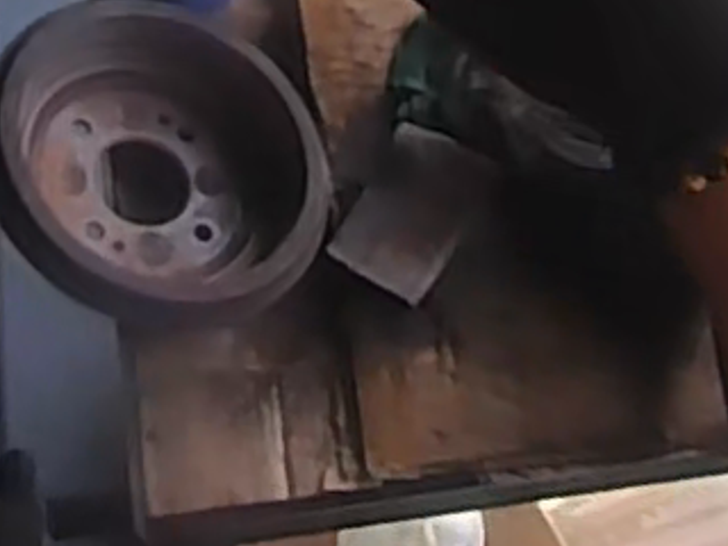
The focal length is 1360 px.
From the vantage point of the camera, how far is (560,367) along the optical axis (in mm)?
822

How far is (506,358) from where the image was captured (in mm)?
828

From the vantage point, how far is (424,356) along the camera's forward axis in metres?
0.833

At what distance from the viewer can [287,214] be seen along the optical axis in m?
0.851

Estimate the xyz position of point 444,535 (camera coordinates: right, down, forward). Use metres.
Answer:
(0.077, 0.250, 1.320)

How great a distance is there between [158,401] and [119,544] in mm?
705

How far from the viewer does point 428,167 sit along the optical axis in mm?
865

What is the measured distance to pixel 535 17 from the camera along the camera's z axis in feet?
1.162

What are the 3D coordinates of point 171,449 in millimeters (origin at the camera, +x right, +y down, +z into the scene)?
(-114, 104, 814)

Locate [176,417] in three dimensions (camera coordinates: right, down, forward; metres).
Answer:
(-0.112, 0.086, 0.819)

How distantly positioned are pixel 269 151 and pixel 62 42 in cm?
14.5

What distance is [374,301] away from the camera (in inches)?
32.97

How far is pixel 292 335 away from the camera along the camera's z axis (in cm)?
83.6

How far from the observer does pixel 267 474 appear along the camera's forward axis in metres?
0.803
